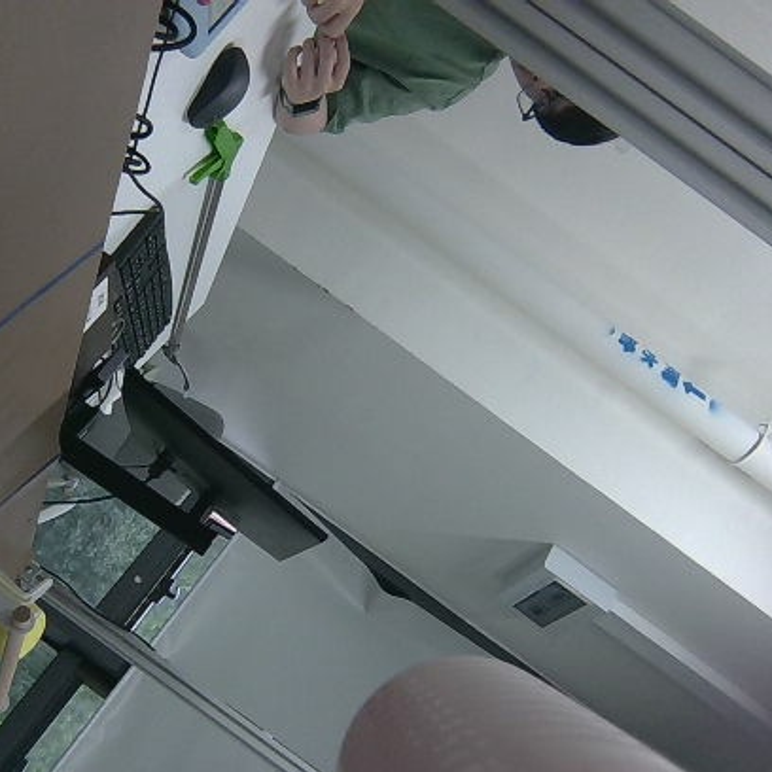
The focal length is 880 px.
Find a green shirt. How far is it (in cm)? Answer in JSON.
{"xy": [415, 57], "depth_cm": 138.9}
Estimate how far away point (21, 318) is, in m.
0.76
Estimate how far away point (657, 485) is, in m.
2.49
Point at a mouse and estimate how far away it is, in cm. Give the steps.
Position in the image: (222, 89)
Endpoints: (200, 128), (243, 52)
Span in pixels = √((243 - 200)² + (128 - 52)²) = 87 px
Physical span ≈ 10.3 cm
Depth = focal length · physical span / span in pixels = 880 · 10.3 / 87 = 104.2 cm
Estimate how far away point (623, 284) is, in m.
2.73
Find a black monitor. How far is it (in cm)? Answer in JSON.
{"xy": [231, 487], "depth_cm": 113.9}
